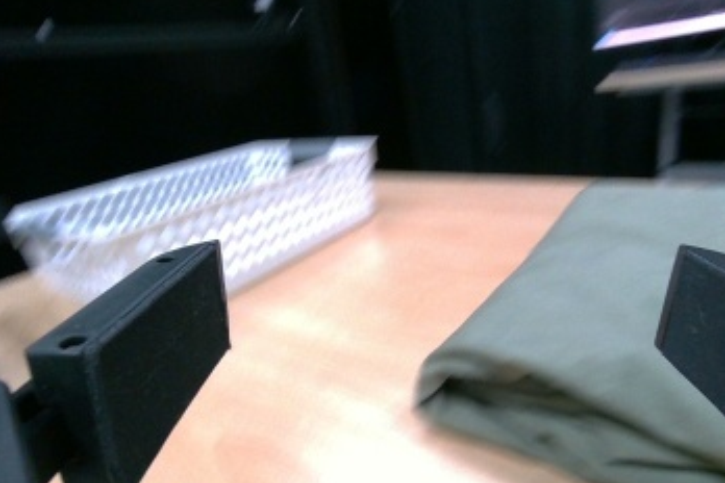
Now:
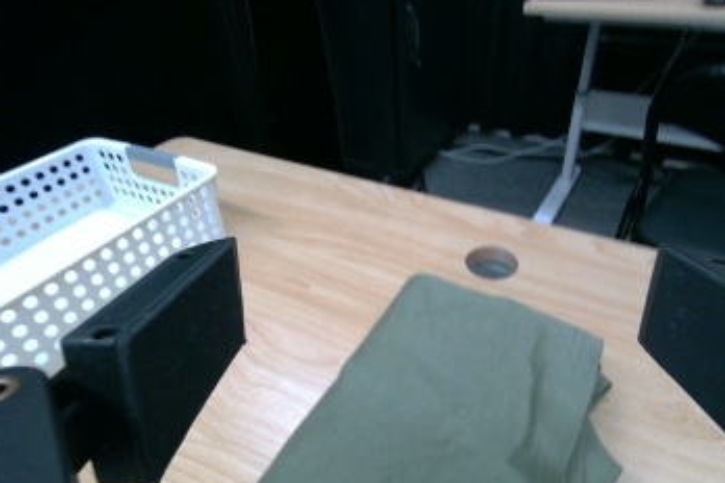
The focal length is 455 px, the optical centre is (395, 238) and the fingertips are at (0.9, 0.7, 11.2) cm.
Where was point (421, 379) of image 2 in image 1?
[629, 241]
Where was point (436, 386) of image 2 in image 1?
[648, 243]
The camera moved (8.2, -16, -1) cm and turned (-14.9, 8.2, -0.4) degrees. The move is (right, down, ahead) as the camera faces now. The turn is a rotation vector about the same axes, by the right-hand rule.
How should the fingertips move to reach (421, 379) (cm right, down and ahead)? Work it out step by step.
In image 1: (629, 241)
Lens distortion: small
Corrected for the turn = (629, 241) rotated by (14.9, -8.2, 0.4) degrees = (558, 125)
Shift in y = 125 − 379 = -254 px
Pixels from centre = 125 − 238 = -113 px
Depth = (focal length × move down − pixels from centre × move ahead) ÷ shift = (455 × (-16) − (-113) × (-1)) ÷ (-254) = (-7280 − 113) ÷ (-254) = -7393 ÷ (-254) = 29.1 cm
Right of the camera = (x − centre x) × depth ÷ focal length = (421 − 395) × 29.1 ÷ 455 = 1.7 cm
Down from the camera = (y − centre y) × depth ÷ focal length = (379 − 238) × 29.1 ÷ 455 = 9.0 cm
Offset = (right, down, depth) − fingertips = (1.7, 9.0, 29.1) − (0.9, 0.7, 11.2) = (0.8, 8.3, 17.9) cm
Between the fingers? no
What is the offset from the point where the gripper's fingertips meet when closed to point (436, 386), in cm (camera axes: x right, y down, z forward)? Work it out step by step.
In image 1: (648, 243)
Lens distortion: small
Corrected for the turn = (648, 243) rotated by (14.9, -8.2, 0.4) degrees = (575, 127)
Shift in y = 127 − 386 = -259 px
Pixels from centre = 127 − 238 = -111 px
Depth = (focal length × move down − pixels from centre × move ahead) ÷ shift = (455 × (-16) − (-111) × (-1)) ÷ (-259) = (-7280 − 111) ÷ (-259) = -7391 ÷ (-259) = 28.5 cm
Right of the camera = (x − centre x) × depth ÷ focal length = (436 − 395) × 28.5 ÷ 455 = 2.6 cm
Down from the camera = (y − centre y) × depth ÷ focal length = (386 − 238) × 28.5 ÷ 455 = 9.3 cm
Offset = (right, down, depth) − fingertips = (2.6, 9.3, 28.5) − (0.9, 0.7, 11.2) = (1.7, 8.6, 17.3) cm
Between the fingers? no
